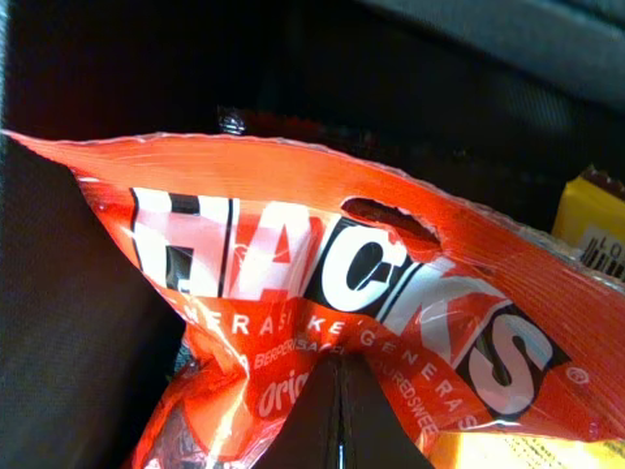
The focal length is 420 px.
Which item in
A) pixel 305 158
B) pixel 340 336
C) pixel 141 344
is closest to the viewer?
pixel 305 158

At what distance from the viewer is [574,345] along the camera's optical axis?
0.252 ft

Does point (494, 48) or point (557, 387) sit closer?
point (557, 387)

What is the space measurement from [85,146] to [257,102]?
2.61 inches

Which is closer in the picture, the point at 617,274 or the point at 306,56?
the point at 617,274

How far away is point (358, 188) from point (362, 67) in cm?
5.5

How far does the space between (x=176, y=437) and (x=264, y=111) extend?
0.089 meters

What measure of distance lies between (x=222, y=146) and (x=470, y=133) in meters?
0.072

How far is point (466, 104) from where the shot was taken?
0.107 meters

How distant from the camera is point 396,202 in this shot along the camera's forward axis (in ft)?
0.242

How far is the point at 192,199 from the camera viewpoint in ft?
0.241

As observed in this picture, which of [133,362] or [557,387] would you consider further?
[133,362]

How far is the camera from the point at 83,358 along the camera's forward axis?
0.094 metres

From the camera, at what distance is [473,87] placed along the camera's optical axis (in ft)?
0.346

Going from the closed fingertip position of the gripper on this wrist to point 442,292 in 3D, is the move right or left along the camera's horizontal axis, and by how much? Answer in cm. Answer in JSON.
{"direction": "right", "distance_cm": 2.2}

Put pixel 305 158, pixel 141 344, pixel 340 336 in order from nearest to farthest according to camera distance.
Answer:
pixel 305 158, pixel 340 336, pixel 141 344

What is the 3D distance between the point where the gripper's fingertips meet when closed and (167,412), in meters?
0.047

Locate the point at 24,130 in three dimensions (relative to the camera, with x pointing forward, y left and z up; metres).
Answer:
(0.059, 0.039, 0.014)

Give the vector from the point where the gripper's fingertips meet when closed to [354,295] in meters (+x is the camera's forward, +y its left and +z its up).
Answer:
(-0.007, -0.004, 0.022)

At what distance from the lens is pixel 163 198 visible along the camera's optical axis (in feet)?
0.241

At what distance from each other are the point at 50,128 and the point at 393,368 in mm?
79

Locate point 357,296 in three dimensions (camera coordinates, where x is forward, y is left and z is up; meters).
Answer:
(0.088, -0.010, -0.013)

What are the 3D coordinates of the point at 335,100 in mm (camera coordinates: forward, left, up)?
(117, -7, 37)

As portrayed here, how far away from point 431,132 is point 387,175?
0.051 meters

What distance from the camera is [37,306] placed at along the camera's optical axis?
0.075 m

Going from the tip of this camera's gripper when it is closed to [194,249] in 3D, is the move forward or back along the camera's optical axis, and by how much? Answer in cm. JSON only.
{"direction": "back", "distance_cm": 1.8}

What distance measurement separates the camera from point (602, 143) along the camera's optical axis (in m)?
0.100
